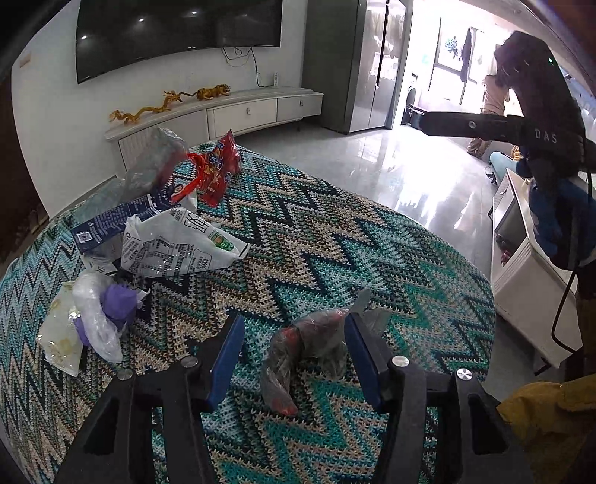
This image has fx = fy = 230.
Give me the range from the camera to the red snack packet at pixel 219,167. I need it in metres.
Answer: The red snack packet at pixel 219,167 sits about 0.26 metres away.
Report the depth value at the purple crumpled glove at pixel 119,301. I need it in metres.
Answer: Roughly 0.14 metres from the viewpoint.
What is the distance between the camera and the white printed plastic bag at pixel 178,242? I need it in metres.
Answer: The camera is 0.18 metres from the white printed plastic bag at pixel 178,242.
